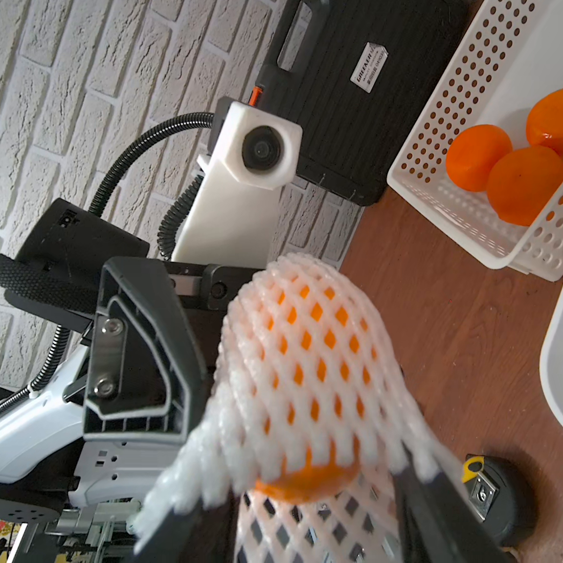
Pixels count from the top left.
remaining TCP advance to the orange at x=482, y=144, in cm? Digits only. 33.6
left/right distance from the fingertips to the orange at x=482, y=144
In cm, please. right by 17.9
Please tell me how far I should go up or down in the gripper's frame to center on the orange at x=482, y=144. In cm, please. up by 1.5
